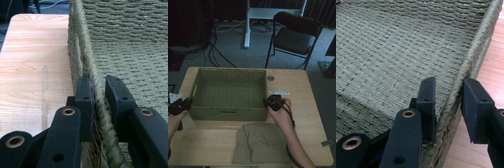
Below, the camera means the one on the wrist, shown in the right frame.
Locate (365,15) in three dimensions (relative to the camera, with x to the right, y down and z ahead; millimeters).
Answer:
(-121, -152, 348)

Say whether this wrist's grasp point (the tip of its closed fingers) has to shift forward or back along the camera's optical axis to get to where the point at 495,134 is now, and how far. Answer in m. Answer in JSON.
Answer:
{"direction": "back", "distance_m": 0.046}

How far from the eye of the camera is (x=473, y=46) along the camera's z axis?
137 mm

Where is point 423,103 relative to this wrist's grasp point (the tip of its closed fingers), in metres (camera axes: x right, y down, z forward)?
(-0.017, 0.004, -0.034)

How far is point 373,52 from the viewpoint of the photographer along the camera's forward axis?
0.278 meters

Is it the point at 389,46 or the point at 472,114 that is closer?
the point at 472,114

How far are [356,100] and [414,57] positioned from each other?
0.113 metres

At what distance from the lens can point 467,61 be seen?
0.406 feet

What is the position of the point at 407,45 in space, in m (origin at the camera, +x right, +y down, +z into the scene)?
(-0.021, -0.069, 0.277)

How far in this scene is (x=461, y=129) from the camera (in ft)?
0.631

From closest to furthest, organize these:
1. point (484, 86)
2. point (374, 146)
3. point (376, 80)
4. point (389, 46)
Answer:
1. point (374, 146)
2. point (484, 86)
3. point (376, 80)
4. point (389, 46)

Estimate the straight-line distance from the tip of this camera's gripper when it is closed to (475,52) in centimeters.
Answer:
5.3

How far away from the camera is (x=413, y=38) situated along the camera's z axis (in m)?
0.285

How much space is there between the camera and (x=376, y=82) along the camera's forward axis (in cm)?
24.1

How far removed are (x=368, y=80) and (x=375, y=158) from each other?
197 mm

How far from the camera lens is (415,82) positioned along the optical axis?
23.3 centimetres

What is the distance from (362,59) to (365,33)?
69 millimetres

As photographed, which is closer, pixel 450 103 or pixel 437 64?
pixel 450 103

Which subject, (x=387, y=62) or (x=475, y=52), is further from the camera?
(x=387, y=62)

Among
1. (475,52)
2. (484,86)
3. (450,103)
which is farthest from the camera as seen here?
(484,86)

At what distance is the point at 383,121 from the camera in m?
0.205

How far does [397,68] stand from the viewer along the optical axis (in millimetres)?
252

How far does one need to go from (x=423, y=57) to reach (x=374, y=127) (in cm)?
13.3

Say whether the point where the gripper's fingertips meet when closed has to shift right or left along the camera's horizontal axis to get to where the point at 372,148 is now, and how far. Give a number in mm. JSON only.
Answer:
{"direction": "left", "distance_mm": 38}

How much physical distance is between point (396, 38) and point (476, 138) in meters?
0.252

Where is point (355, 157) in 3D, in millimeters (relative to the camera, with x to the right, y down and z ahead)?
(-21, 25, 53)
